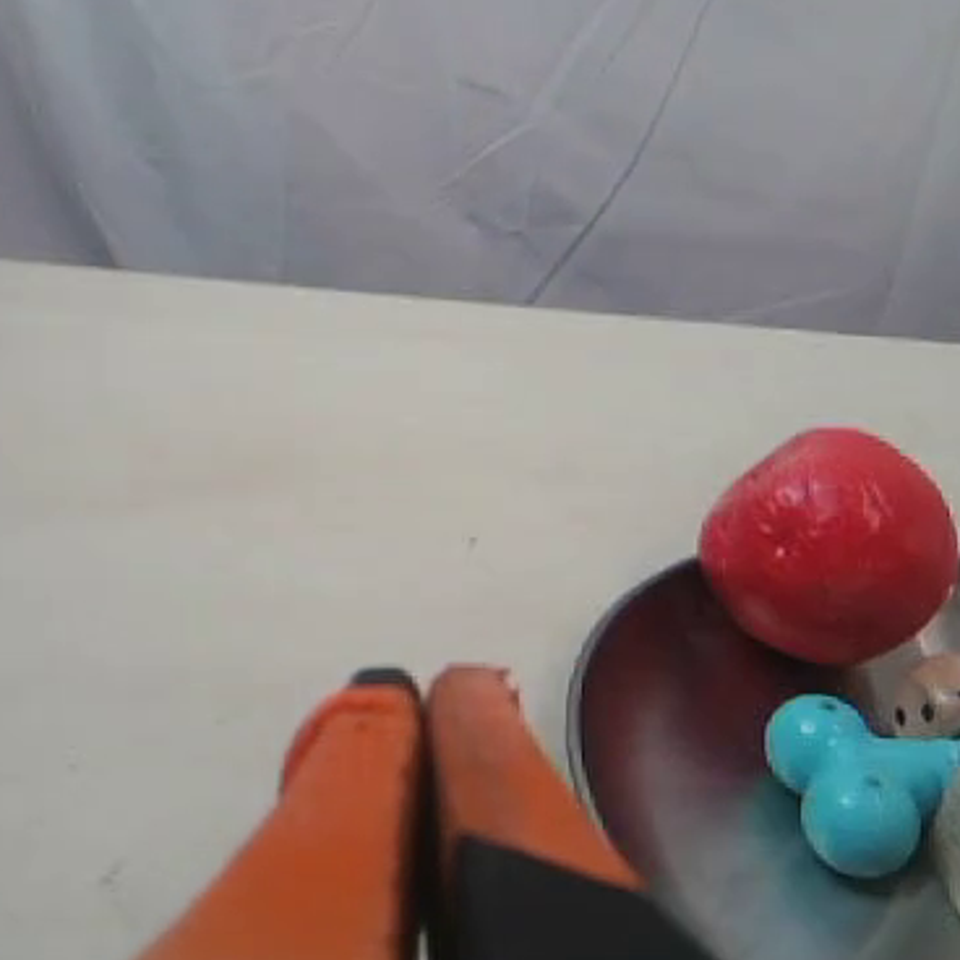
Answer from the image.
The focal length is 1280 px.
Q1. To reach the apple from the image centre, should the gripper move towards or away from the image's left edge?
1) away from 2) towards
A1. 1) away from

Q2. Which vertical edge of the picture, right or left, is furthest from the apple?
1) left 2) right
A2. 1) left

